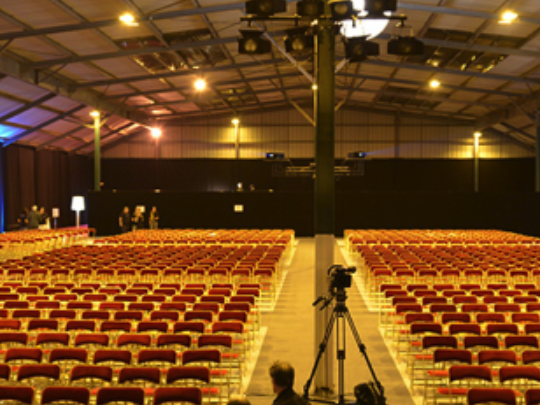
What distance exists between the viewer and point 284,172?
124 feet

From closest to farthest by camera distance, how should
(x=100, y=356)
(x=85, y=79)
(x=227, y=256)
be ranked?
(x=100, y=356), (x=227, y=256), (x=85, y=79)

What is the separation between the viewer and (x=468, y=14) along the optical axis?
20.0 m

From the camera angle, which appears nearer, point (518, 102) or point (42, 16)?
point (42, 16)

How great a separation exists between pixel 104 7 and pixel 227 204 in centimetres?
1737

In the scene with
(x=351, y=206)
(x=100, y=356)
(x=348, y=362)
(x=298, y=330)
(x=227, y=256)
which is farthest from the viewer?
(x=351, y=206)

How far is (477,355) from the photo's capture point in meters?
7.48

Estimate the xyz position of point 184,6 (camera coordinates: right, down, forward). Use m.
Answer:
(-2.62, -6.08, 22.08)

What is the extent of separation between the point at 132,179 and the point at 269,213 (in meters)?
11.2

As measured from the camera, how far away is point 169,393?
6.17 metres

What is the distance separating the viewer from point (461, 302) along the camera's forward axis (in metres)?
10.9

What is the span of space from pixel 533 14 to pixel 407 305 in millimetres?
14245

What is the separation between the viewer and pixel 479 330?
8.69 m

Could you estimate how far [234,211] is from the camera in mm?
37193

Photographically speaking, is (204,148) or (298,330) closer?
(298,330)

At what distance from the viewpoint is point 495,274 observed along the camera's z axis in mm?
15525

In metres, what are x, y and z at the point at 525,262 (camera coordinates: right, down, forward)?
(6.11, 1.43, 16.70)

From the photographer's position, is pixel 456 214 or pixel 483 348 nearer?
pixel 483 348

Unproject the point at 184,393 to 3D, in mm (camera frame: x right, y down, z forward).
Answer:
(-735, 1664, 6183)

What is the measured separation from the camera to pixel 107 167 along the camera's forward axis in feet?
146

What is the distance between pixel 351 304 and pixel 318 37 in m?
7.61

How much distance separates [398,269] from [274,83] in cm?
2295

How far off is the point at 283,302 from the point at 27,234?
1610 centimetres
